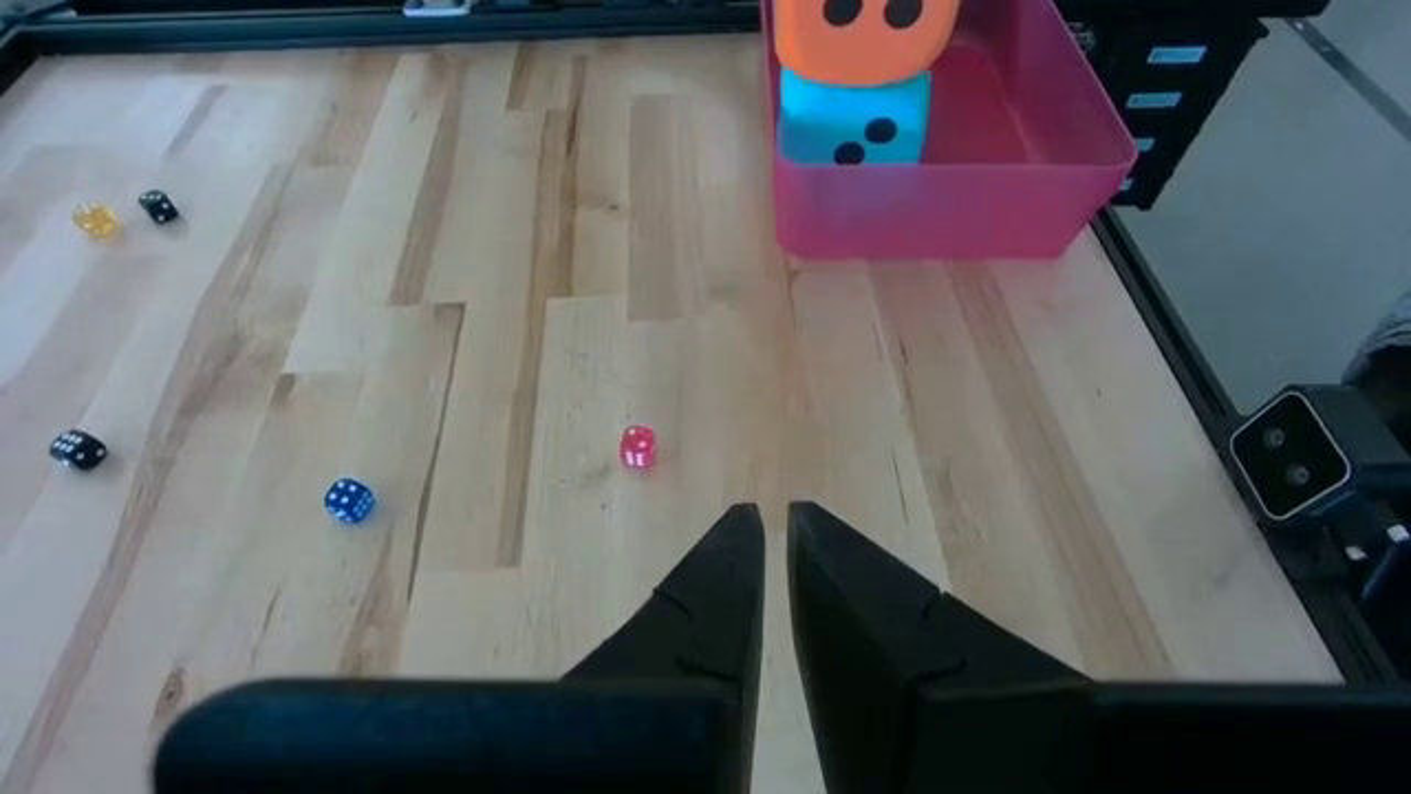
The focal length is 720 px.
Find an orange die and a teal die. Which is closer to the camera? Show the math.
Orange die: pixel (849, 43), depth ≈ 33.5 cm
Teal die: pixel (849, 124), depth ≈ 37.9 cm
Comparison: 33.5 < 37.9
Closer to the camera: orange die
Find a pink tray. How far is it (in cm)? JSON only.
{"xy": [1010, 184], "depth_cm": 35.9}
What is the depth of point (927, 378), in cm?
35.7
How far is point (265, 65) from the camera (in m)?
0.53
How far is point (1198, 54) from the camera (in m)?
0.59
